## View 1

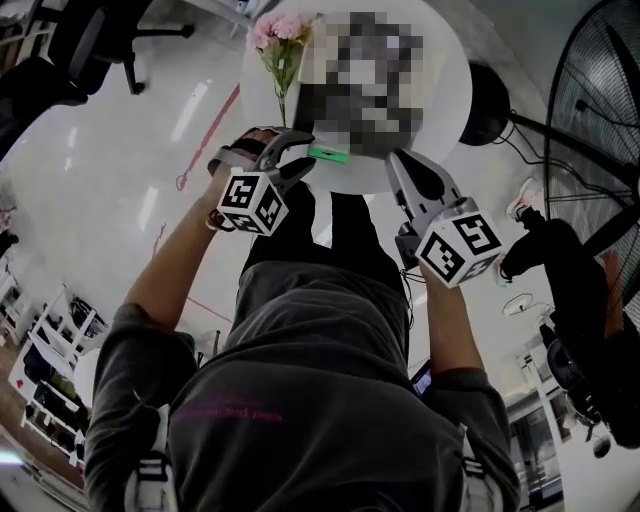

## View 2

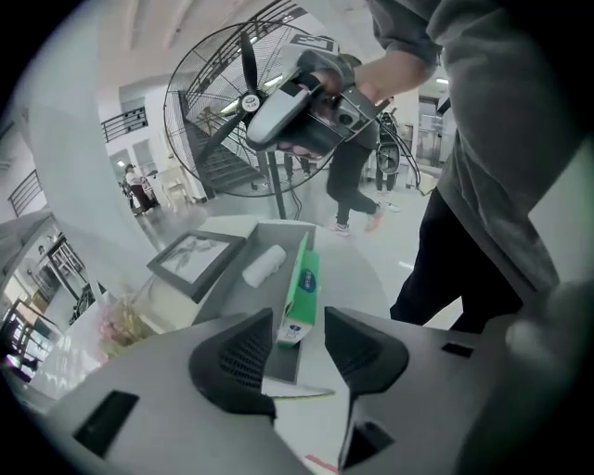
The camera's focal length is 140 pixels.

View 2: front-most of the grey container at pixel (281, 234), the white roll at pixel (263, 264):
white roll
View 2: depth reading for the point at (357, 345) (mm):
64
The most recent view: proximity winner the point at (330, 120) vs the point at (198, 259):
point at (330, 120)
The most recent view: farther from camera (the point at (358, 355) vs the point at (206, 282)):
point at (206, 282)
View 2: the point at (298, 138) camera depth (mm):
158
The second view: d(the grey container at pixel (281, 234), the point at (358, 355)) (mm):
240
